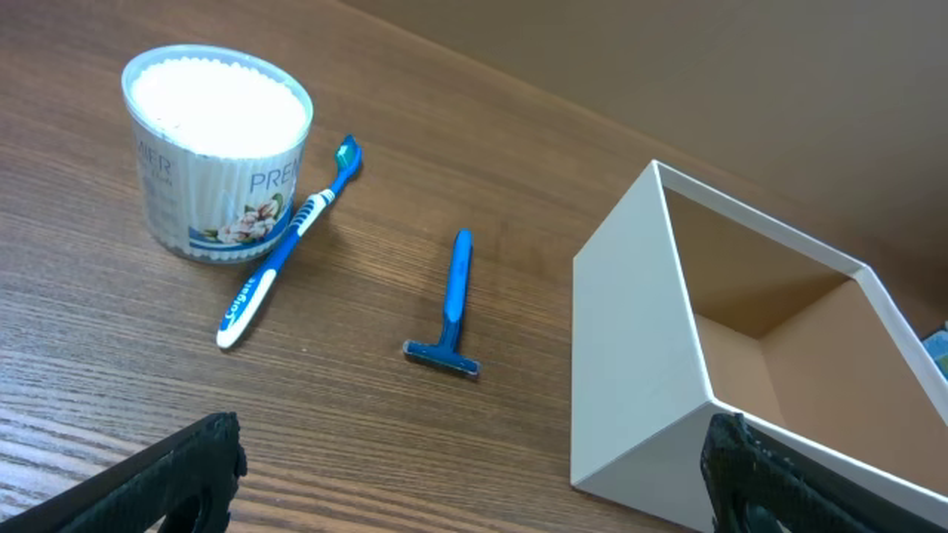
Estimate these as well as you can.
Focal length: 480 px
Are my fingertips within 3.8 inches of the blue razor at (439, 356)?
No.
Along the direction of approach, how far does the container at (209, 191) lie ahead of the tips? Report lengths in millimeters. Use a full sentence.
Measured along the approach axis, the fingertips are short of the container at (209, 191) by 142 millimeters.
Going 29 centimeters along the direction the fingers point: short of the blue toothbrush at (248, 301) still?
No.
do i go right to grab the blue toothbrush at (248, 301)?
No.
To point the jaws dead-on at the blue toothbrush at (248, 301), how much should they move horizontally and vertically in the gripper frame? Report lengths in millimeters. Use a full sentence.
To center the blue toothbrush at (248, 301) on the tool axis, the gripper moves 114 millimeters left and 49 millimeters down.
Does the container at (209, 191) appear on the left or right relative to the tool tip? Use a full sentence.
To reach the container at (209, 191), the hand has to go left.
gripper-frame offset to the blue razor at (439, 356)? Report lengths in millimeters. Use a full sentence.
In the end effector's own frame, reaching the blue razor at (439, 356) takes a move of 19 millimeters left, 88 millimeters down and 147 millimeters forward.
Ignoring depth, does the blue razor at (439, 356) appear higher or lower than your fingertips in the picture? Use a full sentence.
The blue razor at (439, 356) is higher in the picture.
